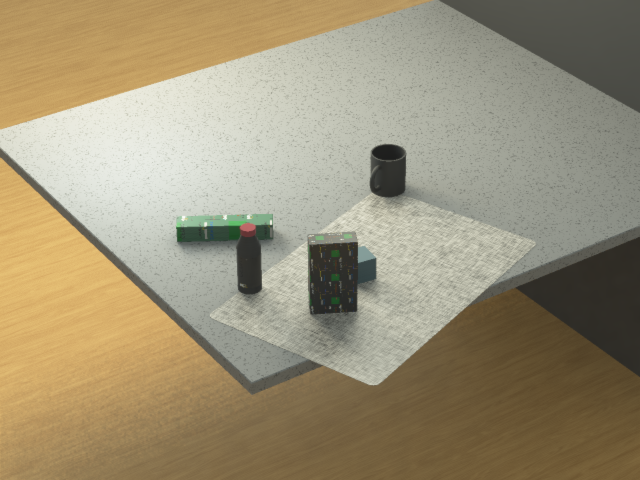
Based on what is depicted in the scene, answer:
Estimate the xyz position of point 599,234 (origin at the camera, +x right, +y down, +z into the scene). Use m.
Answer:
(0.577, -0.011, 3.553)

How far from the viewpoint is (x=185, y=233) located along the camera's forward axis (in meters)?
3.528

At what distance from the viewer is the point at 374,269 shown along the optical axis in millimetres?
3402

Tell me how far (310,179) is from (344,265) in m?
0.528

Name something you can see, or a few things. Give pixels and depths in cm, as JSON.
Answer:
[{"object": "bottle", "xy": [249, 260], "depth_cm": 333.1}]

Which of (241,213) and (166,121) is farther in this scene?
(166,121)

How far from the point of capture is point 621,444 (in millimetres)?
4087

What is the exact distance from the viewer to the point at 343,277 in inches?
128.92

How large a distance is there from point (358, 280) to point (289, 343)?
240 mm

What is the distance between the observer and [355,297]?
3.302 meters

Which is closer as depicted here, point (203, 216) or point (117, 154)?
point (203, 216)

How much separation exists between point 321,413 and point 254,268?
93.6 centimetres

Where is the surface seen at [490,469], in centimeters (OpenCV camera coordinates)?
(39.8, 53.5, 401.3)

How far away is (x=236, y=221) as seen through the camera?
139.24 inches

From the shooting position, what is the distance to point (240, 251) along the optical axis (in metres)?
3.326

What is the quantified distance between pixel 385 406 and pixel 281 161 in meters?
0.746

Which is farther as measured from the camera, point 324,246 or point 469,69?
point 469,69

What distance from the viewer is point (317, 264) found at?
3.253m
